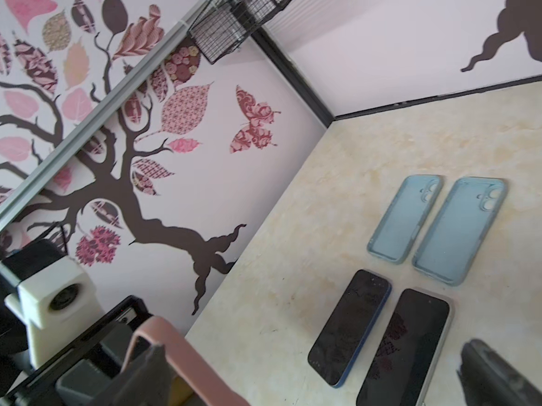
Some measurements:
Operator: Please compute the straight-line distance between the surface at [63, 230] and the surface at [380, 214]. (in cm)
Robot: Somewhere around 66.8 cm.
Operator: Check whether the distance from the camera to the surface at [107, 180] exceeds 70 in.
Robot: nope
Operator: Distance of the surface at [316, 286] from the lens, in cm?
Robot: Roughly 54.7 cm from the viewpoint.
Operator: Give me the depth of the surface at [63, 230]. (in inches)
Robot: Around 29.5 in.
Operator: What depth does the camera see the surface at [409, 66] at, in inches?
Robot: The camera is 24.6 in from the surface at [409, 66].
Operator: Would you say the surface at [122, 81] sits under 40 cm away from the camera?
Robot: nope
